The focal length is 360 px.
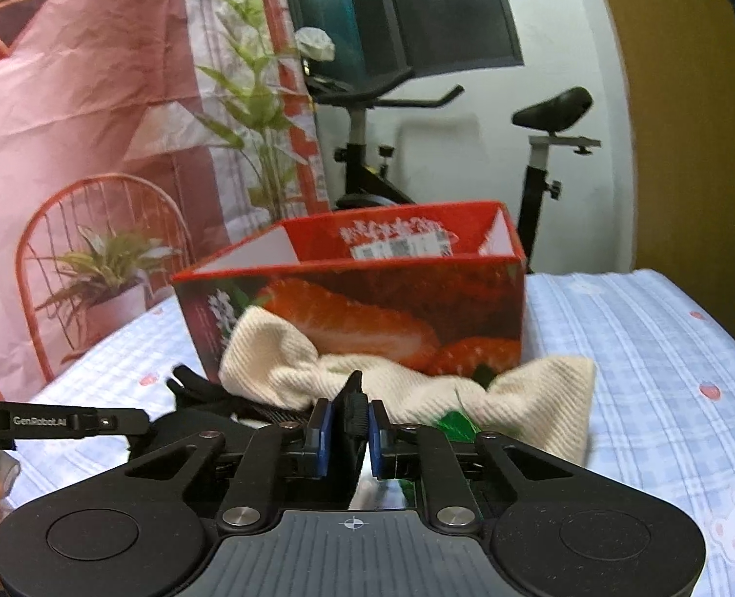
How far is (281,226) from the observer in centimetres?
49.5

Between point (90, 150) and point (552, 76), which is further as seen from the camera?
point (552, 76)

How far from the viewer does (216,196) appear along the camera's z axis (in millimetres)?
795

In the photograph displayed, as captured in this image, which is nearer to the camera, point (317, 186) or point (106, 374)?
point (106, 374)

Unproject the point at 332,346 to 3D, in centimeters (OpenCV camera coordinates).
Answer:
(-2.7, 3.7, 27.6)

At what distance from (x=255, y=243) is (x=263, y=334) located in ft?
0.68

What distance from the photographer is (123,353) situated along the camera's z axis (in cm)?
46.3

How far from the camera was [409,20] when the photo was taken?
46.61 inches

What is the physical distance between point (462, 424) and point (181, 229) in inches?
29.41

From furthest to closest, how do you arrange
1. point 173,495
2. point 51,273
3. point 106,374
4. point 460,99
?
1. point 460,99
2. point 51,273
3. point 106,374
4. point 173,495

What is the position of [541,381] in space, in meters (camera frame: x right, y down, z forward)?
(0.105, 0.048, 0.196)

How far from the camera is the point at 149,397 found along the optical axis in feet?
1.15

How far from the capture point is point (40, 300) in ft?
1.52

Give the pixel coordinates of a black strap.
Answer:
(355, 411)

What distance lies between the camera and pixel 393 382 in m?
0.24

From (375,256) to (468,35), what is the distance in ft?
4.01

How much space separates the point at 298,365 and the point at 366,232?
24.7 cm

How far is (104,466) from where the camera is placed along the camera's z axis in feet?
0.80
